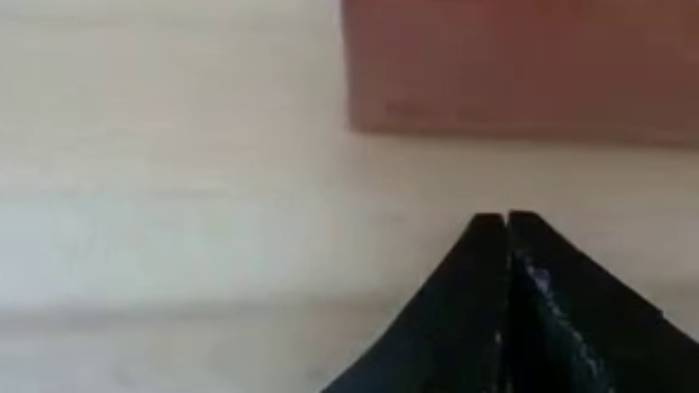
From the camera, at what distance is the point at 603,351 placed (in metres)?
0.067

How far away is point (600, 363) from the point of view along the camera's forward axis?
65 mm

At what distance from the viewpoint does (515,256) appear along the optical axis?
0.300ft

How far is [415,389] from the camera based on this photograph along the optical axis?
2.46 inches

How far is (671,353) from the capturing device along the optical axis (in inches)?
2.60
